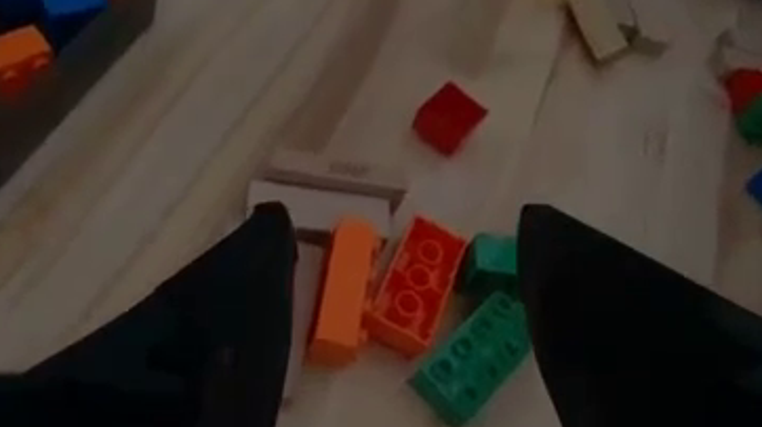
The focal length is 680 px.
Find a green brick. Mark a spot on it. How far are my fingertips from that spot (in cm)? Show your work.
Where the fingertips would meet: pixel (415, 243), depth ≈ 11.0 cm
Green brick: pixel (466, 369), depth ≈ 32.1 cm
Forward = object depth - fingertip depth = 32.1 - 11.0 = 21.1 cm
Right of the fingertips ≈ 4.4 cm
Down from the fingertips ≈ 9.7 cm
Straight-line distance = √(forward² + right² + down²) = √(21.1² + 4.4² + 9.7²) = 23.6 cm
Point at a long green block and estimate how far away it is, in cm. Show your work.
Location: (489, 255)
Opposite edges: (488, 234), (488, 293)
Apparent span = 293 - 234 = 59 px
Actual span ≈ 3.0 cm
Distance from the camera = focal length · actual span / apparent span = 680 · 3.0 / 59 = 34.6 cm
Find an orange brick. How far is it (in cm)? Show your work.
Location: (335, 335)
Opposite edges: (330, 364), (363, 219)
Apparent span = √((363 - 330)² + (364 - 219)²) = 149 px
Actual span ≈ 7.0 cm
Distance from the camera = focal length · actual span / apparent span = 680 · 7.0 / 149 = 31.9 cm
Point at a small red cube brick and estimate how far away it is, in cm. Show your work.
Location: (447, 118)
Opposite edges: (427, 141), (467, 95)
Apparent span = √((467 - 427)² + (141 - 95)²) = 61 px
Actual span ≈ 3.8 cm
Distance from the camera = focal length · actual span / apparent span = 680 · 3.8 / 61 = 42.4 cm
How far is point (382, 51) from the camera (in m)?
0.46
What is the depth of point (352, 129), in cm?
41.6
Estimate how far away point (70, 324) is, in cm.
31.0
